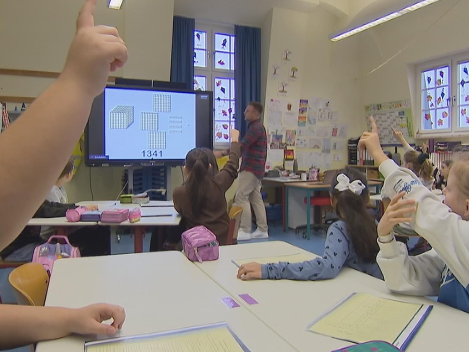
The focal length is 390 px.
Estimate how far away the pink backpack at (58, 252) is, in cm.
226.4
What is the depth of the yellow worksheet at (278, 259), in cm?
166.5
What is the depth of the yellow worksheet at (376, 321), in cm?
104.2
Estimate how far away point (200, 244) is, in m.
1.65
